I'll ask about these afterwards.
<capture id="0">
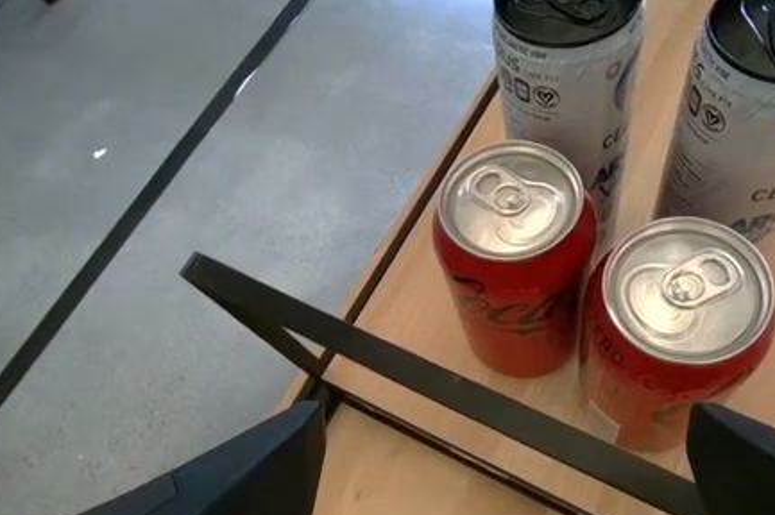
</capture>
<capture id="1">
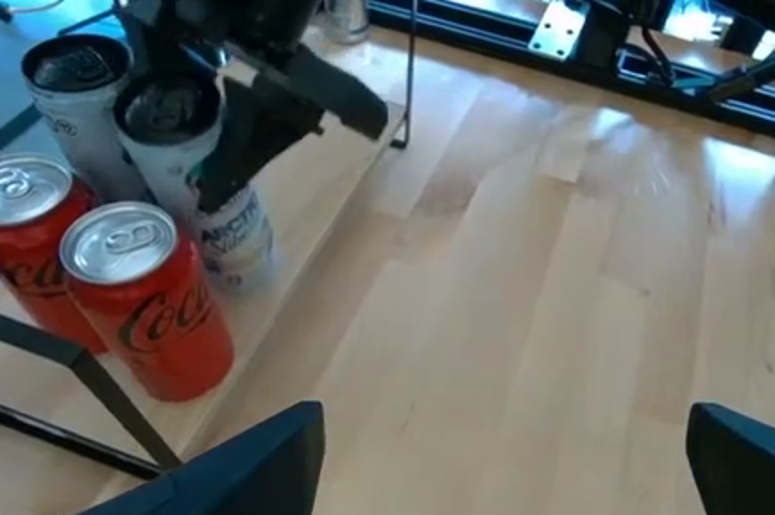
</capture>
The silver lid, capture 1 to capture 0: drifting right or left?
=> Right
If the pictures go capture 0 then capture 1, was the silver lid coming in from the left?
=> No
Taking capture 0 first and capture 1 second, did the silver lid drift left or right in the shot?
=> Left
